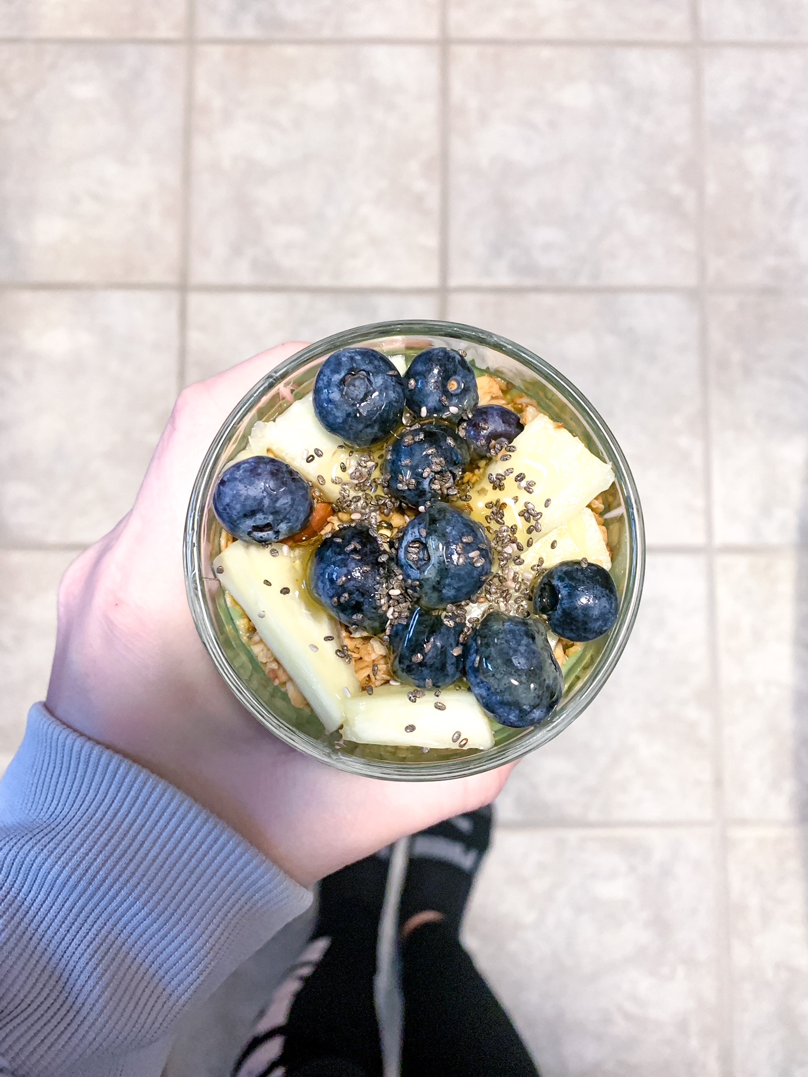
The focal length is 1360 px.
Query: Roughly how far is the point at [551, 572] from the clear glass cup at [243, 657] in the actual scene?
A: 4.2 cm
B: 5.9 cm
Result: B: 5.9 cm
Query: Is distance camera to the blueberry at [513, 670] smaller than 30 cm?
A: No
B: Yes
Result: B: Yes
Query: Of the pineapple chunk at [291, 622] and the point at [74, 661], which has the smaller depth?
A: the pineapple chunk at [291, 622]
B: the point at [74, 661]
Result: A: the pineapple chunk at [291, 622]
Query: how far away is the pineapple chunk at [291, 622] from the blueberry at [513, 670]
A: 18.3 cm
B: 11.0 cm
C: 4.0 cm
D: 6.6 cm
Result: C: 4.0 cm
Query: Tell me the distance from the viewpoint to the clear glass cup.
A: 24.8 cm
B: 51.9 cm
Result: A: 24.8 cm
